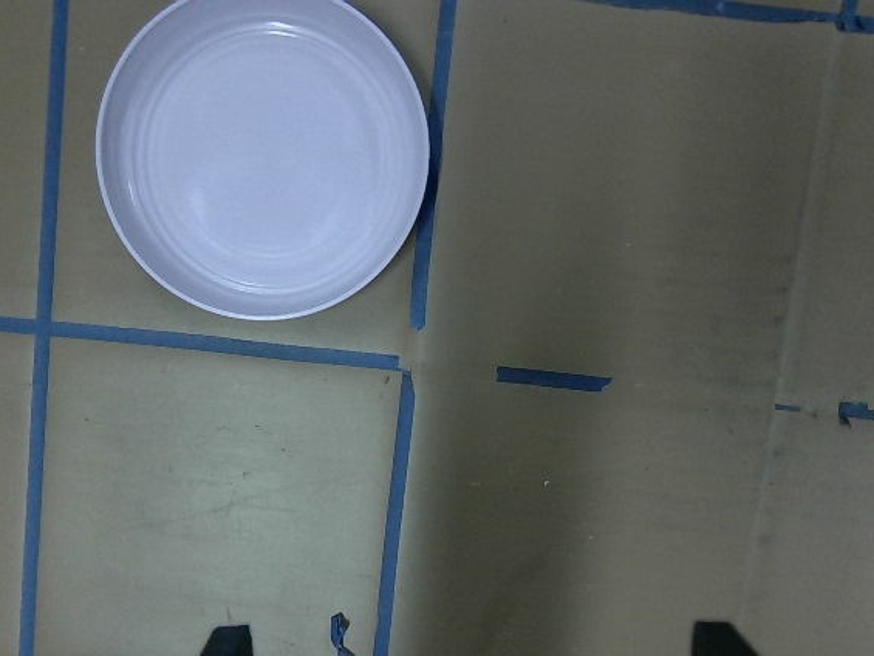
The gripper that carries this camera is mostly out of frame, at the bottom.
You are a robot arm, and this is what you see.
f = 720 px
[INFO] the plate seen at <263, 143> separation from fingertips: 0.367m.
